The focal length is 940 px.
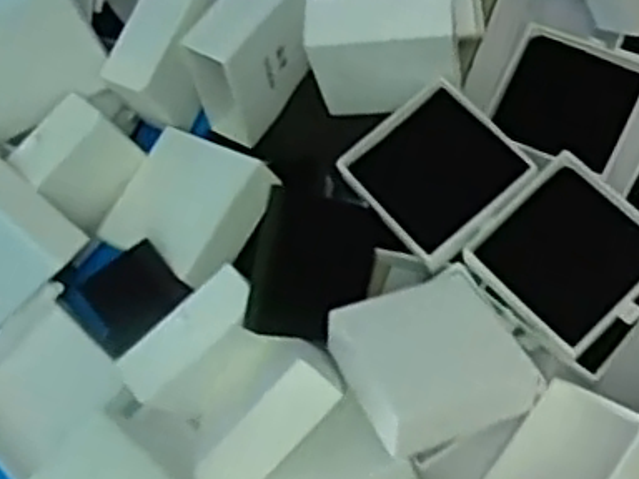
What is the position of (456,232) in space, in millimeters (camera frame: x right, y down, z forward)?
(82, -5, 555)

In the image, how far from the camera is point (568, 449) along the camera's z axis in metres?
0.549

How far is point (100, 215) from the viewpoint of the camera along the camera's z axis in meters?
0.634

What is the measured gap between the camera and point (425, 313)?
21.86 inches

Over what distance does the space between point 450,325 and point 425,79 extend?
6.21 inches

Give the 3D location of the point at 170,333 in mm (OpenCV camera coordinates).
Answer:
(-84, 53, 550)

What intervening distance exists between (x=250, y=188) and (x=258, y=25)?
4.45 inches

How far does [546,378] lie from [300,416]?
151 millimetres

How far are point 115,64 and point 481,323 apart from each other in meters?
0.277

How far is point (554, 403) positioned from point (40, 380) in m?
0.315

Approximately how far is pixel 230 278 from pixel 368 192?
0.100m

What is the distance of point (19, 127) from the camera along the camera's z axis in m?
0.608

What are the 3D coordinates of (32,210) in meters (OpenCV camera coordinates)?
(-0.171, -0.018, 0.575)

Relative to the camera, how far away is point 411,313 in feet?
1.818

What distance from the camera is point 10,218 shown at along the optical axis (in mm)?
566

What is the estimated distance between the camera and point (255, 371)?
53.5 cm

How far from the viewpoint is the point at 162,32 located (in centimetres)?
59.5

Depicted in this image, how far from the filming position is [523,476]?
54.8cm
